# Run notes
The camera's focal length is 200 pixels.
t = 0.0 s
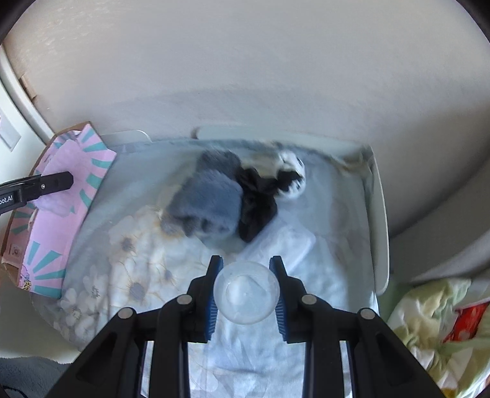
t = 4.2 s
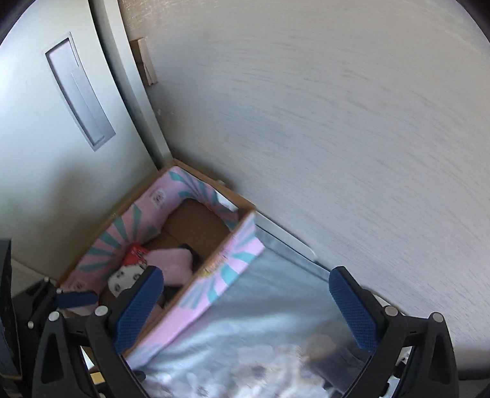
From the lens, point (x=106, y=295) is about 27cm away.
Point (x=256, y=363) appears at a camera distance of 22cm.
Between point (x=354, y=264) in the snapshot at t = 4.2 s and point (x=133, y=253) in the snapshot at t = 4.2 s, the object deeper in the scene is point (x=133, y=253) in the snapshot at t = 4.2 s.
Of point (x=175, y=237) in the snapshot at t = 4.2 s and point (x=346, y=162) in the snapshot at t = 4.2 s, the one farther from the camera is point (x=175, y=237) in the snapshot at t = 4.2 s.
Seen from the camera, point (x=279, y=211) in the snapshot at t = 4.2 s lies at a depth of 28cm.
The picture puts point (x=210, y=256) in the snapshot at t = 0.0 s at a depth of 23cm.
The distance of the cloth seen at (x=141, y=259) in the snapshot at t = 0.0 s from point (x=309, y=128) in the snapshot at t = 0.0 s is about 29cm.
